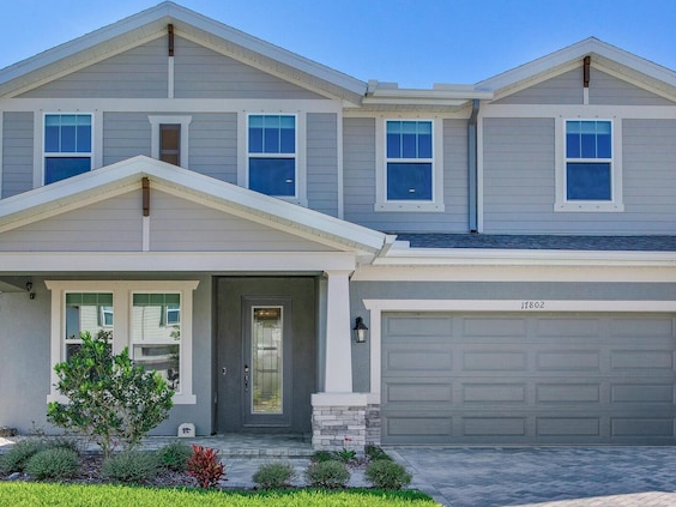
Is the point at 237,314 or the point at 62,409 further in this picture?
the point at 237,314

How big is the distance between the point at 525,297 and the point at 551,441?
87.4 inches

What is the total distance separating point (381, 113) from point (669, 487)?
708cm

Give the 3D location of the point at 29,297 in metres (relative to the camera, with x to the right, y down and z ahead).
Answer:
(-4.90, 0.70, 12.26)

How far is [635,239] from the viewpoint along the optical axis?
1247cm

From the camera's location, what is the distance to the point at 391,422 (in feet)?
38.1

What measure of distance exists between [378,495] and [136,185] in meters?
4.97

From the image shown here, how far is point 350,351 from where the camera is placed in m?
10.4

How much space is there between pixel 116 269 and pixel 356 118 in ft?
15.9

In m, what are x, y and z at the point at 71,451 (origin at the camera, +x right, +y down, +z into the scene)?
(-3.09, 2.29, 8.95)

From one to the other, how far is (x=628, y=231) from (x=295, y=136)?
223 inches

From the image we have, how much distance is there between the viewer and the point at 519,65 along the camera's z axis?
12.7 meters

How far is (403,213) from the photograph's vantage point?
496 inches

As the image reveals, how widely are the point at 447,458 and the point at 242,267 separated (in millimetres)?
3755

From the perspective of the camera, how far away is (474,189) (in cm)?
1269

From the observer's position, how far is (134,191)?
32.5ft

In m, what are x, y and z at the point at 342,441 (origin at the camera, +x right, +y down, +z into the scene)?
(0.05, 2.43, 10.00)

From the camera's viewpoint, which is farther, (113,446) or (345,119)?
(345,119)

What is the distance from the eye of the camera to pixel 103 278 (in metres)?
12.1

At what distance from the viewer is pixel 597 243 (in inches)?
473

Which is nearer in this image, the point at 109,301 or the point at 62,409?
the point at 62,409
